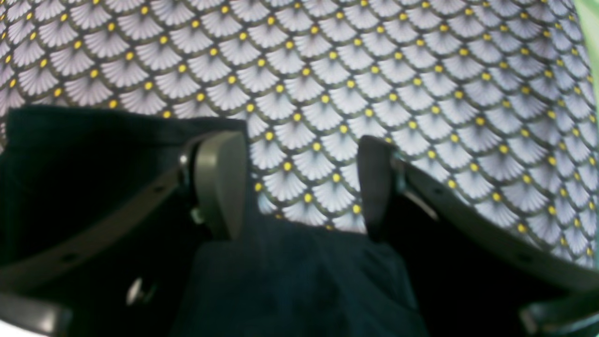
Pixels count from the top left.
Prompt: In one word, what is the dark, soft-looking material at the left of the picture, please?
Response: Fabric

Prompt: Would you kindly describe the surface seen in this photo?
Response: It is a pale fabric-like surface printed with rows of dark-outlined fan shapes and yellow dots.

Prompt: For this image, determine the depth of the spot near (289,281). Answer in a sentence.
Response: The camera sees the spot near (289,281) at a depth of 170 mm.

Prompt: Point (234,25) is less than 110 mm from camera, true?
Response: nope

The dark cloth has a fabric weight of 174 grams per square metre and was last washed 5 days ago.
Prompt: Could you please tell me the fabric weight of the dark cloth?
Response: The dark cloth has a fabric weight of 174 grams per square metre.

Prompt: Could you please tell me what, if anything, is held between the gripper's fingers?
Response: Nothing visible.

